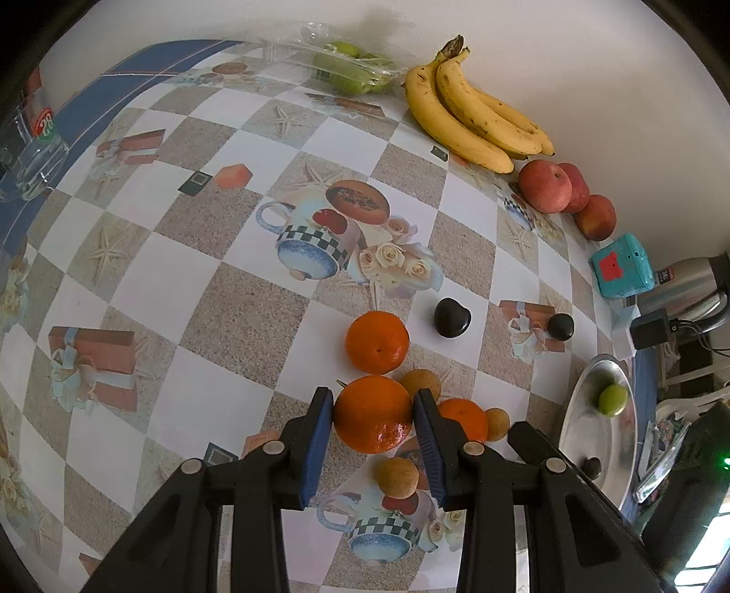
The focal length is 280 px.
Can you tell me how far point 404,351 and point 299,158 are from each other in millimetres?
180

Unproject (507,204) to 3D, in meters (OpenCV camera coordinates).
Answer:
(0.157, -0.134, 0.274)

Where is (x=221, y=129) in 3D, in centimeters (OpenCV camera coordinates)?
(-13.7, -17.7, 18.7)

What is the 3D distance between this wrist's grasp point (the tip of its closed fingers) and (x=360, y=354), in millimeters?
29

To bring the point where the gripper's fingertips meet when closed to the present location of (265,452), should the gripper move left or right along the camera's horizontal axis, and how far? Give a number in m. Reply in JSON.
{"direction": "left", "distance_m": 0.031}

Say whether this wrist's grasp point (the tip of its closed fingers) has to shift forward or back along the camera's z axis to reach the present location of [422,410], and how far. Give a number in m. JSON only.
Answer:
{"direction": "back", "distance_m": 0.031}

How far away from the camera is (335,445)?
15.6cm

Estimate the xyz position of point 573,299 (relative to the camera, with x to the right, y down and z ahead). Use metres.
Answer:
(0.247, -0.026, 0.275)

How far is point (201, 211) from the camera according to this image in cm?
16.7

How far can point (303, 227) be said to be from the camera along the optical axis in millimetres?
188

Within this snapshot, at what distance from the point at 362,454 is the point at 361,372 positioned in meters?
0.052

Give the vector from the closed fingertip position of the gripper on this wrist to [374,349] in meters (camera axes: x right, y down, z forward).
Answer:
(0.003, -0.020, 0.021)

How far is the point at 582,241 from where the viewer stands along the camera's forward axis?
0.336 meters

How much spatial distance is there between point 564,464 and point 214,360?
0.174m

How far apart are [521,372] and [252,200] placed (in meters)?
0.260

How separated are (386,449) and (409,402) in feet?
0.079

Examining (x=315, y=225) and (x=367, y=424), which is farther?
(x=315, y=225)

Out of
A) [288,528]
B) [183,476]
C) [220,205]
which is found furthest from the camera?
[220,205]

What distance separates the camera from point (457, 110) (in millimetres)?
237

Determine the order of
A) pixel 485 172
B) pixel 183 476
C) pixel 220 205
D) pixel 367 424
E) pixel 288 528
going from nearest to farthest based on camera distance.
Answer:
pixel 183 476 < pixel 367 424 < pixel 288 528 < pixel 220 205 < pixel 485 172

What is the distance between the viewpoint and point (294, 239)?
184 mm

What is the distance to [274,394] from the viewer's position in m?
0.153

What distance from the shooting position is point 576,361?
0.250 m

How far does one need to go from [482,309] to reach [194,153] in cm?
28.2

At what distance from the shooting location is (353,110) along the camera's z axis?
0.245 m

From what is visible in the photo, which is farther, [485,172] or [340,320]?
[485,172]

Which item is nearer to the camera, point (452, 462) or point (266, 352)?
point (452, 462)
